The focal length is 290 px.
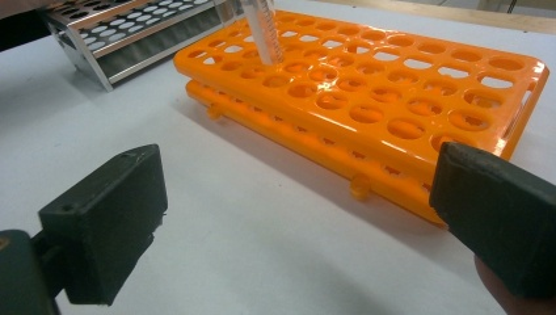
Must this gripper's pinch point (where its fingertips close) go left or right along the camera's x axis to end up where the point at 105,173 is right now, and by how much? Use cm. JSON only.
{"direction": "left", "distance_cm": 5.2}

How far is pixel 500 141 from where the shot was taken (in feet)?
0.429

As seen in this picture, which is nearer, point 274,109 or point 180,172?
point 274,109

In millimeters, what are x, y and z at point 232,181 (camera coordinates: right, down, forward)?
(-31, 17, 200)

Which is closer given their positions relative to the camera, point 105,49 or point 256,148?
point 256,148

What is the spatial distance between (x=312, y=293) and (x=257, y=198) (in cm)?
6.8

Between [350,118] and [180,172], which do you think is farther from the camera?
[180,172]

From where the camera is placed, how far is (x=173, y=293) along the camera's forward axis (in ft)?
0.490

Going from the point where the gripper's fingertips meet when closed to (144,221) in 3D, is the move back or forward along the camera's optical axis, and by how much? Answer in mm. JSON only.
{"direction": "back", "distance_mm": 35}

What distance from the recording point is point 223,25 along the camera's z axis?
38.6 centimetres

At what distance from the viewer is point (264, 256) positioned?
0.158 meters

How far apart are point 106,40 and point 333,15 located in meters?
0.283

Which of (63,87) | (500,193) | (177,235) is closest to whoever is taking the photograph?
(500,193)

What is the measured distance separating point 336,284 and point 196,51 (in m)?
0.212

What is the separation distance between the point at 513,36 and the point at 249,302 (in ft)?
1.178

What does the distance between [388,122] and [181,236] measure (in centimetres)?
13.7

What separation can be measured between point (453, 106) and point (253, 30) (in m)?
0.132

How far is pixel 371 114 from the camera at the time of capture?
159 millimetres

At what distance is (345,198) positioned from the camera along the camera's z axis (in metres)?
0.179

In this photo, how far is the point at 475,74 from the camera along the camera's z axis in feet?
0.563

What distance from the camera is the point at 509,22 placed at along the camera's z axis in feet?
1.175

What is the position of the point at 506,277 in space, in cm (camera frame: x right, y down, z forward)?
(5.4, 2.8, 6.7)

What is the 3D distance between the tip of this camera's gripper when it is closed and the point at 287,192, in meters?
0.077

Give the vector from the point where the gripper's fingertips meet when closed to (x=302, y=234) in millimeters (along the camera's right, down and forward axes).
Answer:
(5, 38, 52)

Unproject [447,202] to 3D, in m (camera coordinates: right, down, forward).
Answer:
(0.050, 0.013, 0.083)

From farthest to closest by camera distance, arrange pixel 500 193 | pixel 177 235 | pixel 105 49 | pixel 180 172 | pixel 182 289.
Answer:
1. pixel 105 49
2. pixel 180 172
3. pixel 177 235
4. pixel 182 289
5. pixel 500 193

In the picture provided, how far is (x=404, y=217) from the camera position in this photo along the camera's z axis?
16.5 centimetres
